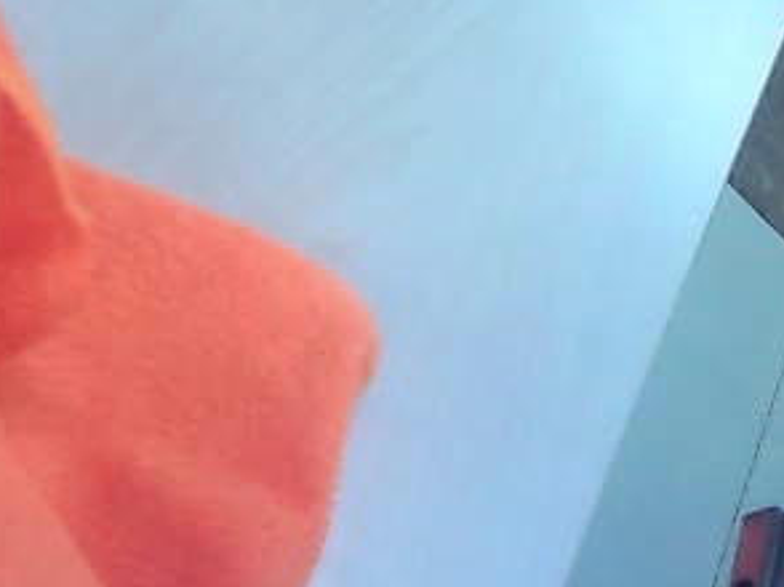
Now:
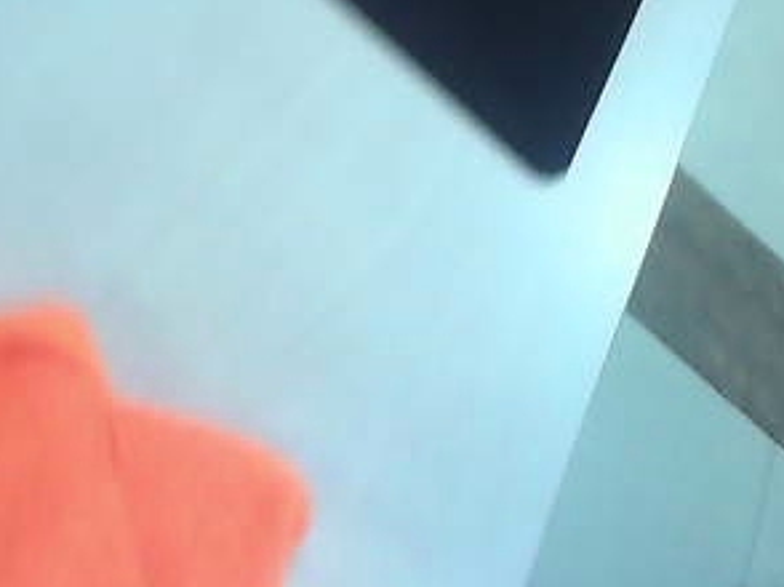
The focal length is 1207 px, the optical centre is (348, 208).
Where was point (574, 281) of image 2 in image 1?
[693, 80]
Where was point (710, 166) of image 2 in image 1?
out of view
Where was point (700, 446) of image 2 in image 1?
[738, 274]
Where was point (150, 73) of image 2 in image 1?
out of view
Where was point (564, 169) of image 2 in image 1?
out of view
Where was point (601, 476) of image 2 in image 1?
hidden
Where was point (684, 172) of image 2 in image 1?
out of view
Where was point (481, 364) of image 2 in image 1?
[580, 173]
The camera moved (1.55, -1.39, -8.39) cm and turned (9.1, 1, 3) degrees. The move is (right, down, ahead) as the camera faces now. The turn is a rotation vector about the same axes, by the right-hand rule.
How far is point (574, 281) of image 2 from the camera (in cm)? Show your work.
Same point in image 1: (693, 80)
Lens distortion: small
Without the rotation = (693, 80) rotated by (-9.1, -1, -3) degrees = (666, 255)
Shift in x = 666 - 574 = 92 px
Pixels from centre = 666 - 348 = 318 px
Depth = (focal length × move right - pixels from centre × move ahead) / shift = (1207 × 1.55 - 318 × (-8.39)) / 92 = (1870.85 - (-2668.02)) / 92 = 4538.87 / 92 = 49.3 cm
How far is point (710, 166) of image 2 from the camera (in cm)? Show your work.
Same point in image 1: out of view, so can't triangulate
Depth by eye ≈ 185.8 cm
